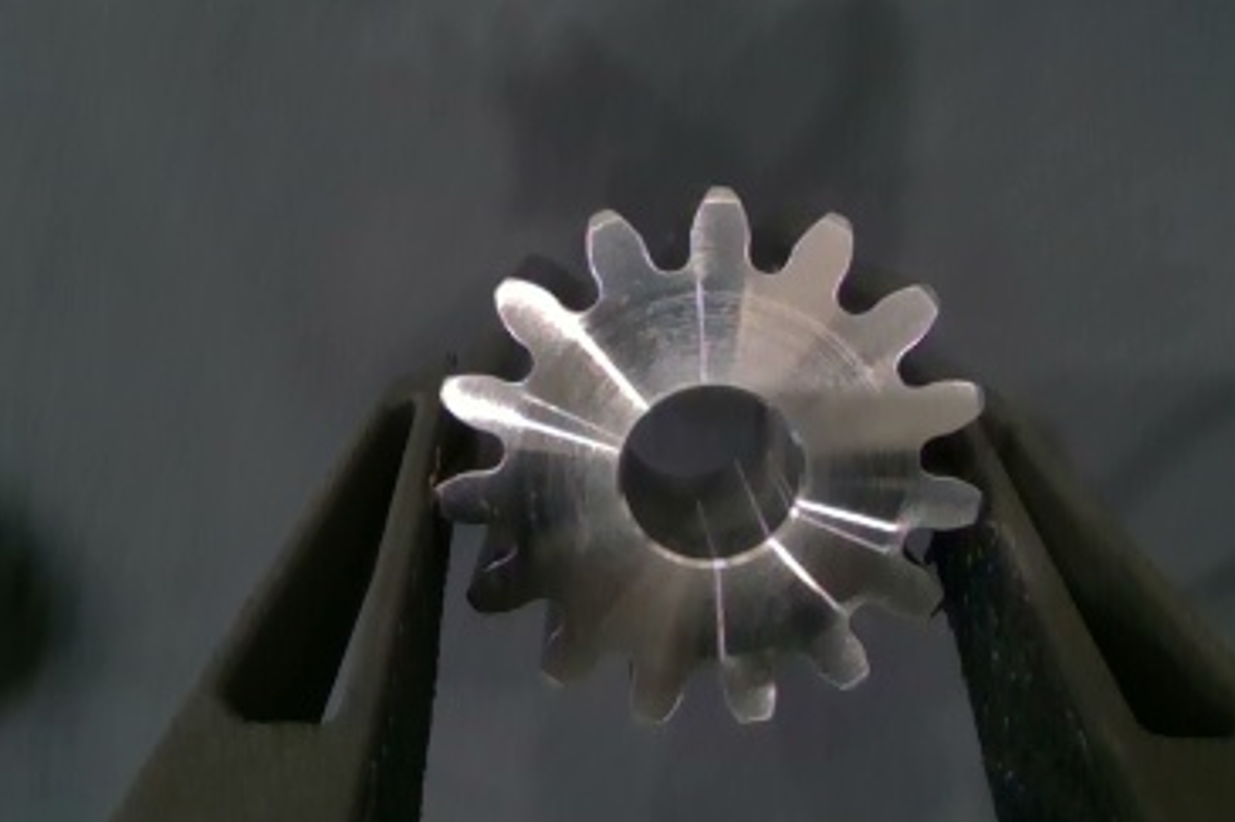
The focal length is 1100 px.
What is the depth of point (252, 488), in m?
0.19
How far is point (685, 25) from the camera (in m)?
0.16
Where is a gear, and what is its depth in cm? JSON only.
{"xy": [705, 495], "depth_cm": 11.6}
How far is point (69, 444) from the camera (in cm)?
18.6
